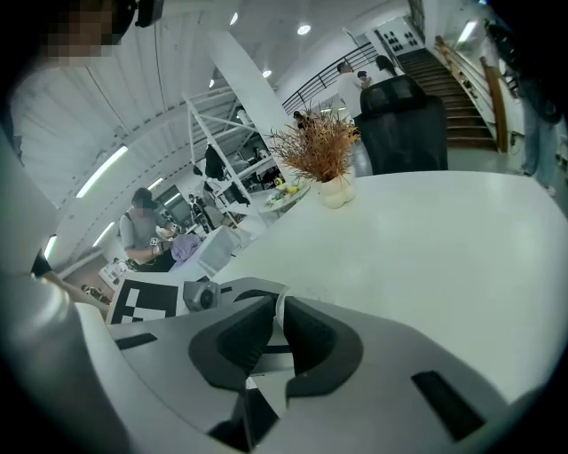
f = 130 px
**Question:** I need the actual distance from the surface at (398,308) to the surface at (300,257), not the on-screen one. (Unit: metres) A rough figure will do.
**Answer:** 0.20 metres

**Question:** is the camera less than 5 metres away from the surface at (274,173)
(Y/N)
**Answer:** Y

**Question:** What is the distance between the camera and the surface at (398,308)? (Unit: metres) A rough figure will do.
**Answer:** 0.12 metres

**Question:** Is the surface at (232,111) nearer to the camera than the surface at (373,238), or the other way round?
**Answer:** the surface at (373,238)

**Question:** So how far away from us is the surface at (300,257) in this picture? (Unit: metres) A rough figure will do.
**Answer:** 0.29 metres

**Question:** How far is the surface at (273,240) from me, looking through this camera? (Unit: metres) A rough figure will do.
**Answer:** 0.39 metres

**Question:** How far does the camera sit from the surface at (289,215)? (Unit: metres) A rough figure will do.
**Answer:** 0.47 metres

